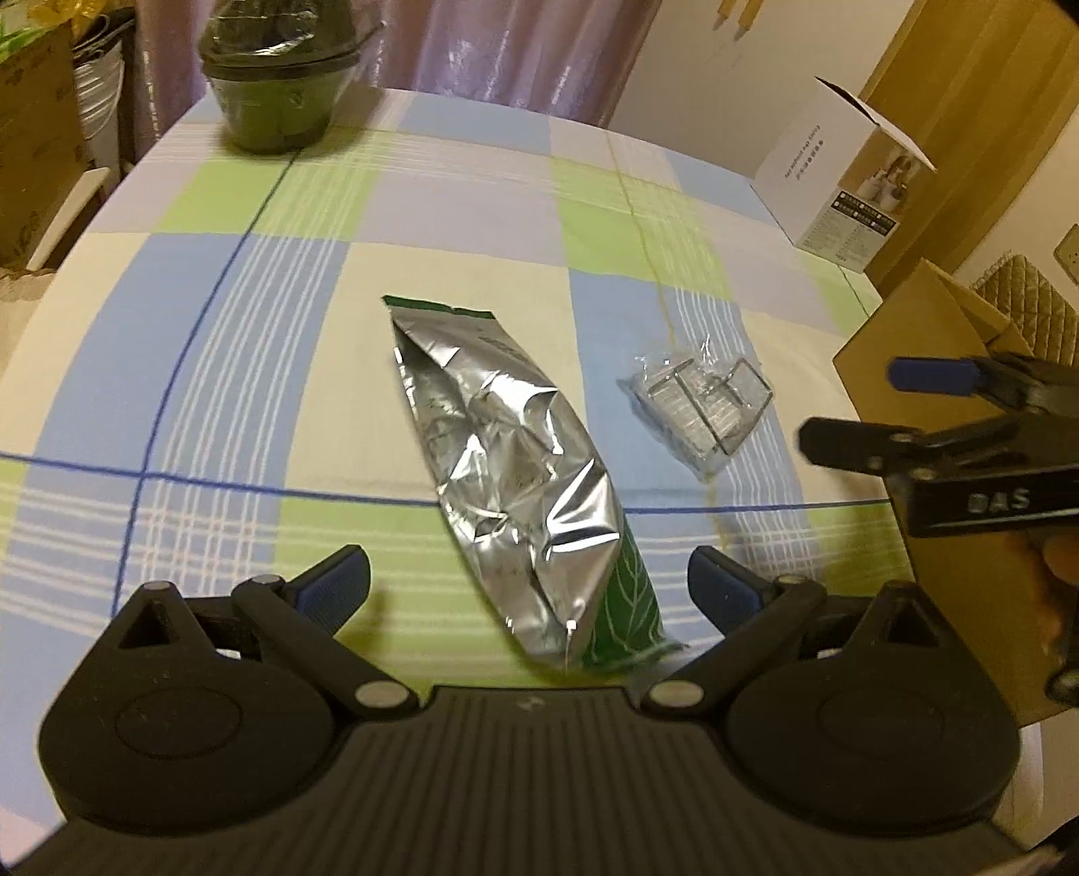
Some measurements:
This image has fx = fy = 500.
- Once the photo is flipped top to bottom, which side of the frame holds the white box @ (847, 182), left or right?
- right
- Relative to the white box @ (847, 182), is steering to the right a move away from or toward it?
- toward
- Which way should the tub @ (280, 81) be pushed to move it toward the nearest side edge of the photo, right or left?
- left
